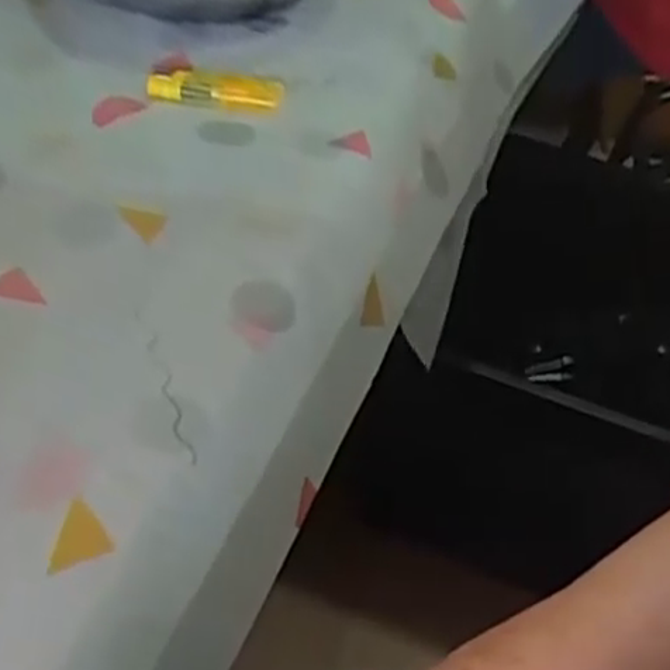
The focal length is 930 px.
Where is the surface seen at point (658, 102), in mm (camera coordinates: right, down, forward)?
(366, -260, 1061)

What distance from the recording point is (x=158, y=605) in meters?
0.359

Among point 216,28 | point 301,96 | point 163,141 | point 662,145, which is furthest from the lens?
point 662,145

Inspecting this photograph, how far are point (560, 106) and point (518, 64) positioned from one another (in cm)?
39.3

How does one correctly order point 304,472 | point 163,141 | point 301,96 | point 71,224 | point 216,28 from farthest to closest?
point 216,28
point 301,96
point 163,141
point 71,224
point 304,472

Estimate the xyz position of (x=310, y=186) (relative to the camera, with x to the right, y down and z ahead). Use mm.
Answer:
(-12, -80, 538)

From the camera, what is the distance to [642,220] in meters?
1.106

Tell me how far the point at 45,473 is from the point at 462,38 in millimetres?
482

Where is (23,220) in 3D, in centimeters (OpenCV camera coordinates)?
(-15.4, -5.4, 50.3)

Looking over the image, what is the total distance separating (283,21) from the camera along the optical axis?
692 millimetres

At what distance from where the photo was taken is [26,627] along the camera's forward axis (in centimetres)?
34.4

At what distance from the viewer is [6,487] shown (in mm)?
392

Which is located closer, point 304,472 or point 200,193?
point 304,472

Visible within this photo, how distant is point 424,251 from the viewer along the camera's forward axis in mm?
600

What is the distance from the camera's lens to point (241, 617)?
376 millimetres

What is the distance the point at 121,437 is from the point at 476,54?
17.37 inches

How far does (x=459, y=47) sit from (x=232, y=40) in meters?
0.168

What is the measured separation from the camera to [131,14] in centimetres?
68.7

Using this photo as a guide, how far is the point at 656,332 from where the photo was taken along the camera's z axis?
1.085 meters

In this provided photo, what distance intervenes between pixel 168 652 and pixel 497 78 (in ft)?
1.755

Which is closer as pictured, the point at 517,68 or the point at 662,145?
the point at 517,68

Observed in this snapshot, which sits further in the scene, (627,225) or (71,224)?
(627,225)

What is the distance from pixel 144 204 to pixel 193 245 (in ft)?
0.141
